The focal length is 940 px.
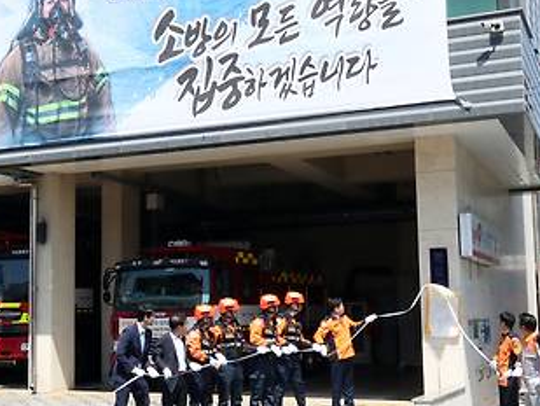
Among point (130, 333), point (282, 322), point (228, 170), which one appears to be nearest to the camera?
point (130, 333)

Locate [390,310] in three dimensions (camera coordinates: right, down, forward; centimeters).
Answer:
(366, 326, 2867)

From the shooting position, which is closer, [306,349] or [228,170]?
[306,349]

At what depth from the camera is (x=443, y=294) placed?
46.4ft

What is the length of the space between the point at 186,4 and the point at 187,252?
4855mm

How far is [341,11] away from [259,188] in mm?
11519

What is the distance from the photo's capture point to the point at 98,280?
72.7ft

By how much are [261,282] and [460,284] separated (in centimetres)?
595

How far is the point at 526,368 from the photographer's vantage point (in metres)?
12.1

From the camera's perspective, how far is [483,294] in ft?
56.7

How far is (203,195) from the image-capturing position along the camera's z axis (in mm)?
24856

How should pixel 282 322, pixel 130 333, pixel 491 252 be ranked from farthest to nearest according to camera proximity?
pixel 491 252, pixel 282 322, pixel 130 333

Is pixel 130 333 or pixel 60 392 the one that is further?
pixel 60 392

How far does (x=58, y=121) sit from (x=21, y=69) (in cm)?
145

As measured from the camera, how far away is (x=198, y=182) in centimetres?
2395

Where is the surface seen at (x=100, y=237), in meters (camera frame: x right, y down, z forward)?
(-4.03, 0.81, 22.17)

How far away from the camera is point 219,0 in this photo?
631 inches

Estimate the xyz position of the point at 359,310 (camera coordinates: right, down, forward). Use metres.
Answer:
(2.68, 3.23, 28.38)

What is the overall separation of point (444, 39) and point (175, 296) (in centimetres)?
716

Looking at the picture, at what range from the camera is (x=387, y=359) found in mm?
27338

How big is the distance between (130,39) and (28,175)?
3.86 metres

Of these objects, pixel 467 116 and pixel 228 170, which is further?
pixel 228 170

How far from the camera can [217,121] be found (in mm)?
15792
